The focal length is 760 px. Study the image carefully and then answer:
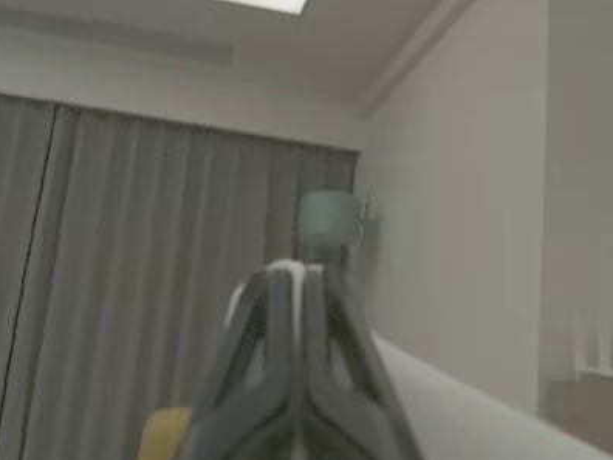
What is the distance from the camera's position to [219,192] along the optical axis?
382.7 cm

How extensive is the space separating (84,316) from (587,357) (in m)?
2.394

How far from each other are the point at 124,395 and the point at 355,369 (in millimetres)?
3612

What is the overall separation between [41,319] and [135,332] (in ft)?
1.434

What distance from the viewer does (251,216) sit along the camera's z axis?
3.844m

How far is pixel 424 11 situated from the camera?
10.173 ft

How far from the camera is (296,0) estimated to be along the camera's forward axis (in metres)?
3.130

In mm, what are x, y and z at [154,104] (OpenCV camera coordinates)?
(-764, -630, 3767)

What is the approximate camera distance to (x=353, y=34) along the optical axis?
334.4cm

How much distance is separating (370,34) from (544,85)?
1324 millimetres

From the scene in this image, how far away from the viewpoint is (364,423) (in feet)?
0.255

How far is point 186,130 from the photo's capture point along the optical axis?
3.854m

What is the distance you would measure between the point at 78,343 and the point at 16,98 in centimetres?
122.9

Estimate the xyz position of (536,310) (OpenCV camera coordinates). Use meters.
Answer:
(0.601, 0.210, 1.997)

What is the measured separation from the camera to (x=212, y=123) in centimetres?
382.3

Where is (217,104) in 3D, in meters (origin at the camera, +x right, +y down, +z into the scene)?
(-0.455, -0.642, 3.848)

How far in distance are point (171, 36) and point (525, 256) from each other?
2169 mm

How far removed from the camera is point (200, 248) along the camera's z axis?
12.278 ft
